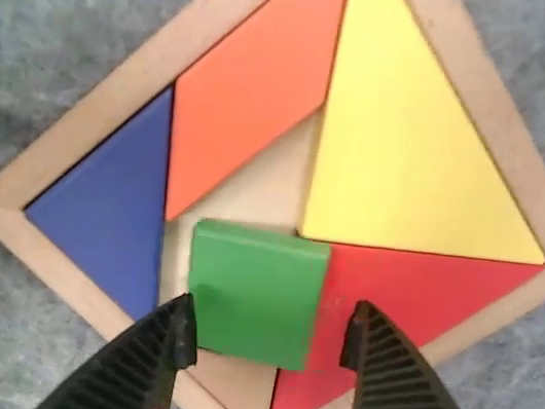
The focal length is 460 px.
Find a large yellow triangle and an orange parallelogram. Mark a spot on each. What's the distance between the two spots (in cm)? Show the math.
Large yellow triangle: at (405, 146), depth ≈ 11.7 cm
Orange parallelogram: at (251, 95), depth ≈ 11.0 cm
Difference across the image ≈ 4.0 cm
Depth difference = 11.7 − 11.0 = 0.7 cm
Straight-line distance = √(difference across the image² + depth difference²) = √(4.0² + 0.7²) = 4.1 cm
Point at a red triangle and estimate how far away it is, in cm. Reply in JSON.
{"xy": [395, 301], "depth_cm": 13.3}
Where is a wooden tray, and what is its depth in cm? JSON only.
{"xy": [57, 157], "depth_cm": 11.3}
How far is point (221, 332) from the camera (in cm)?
13.0
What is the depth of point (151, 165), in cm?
11.5
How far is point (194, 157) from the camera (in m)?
0.12
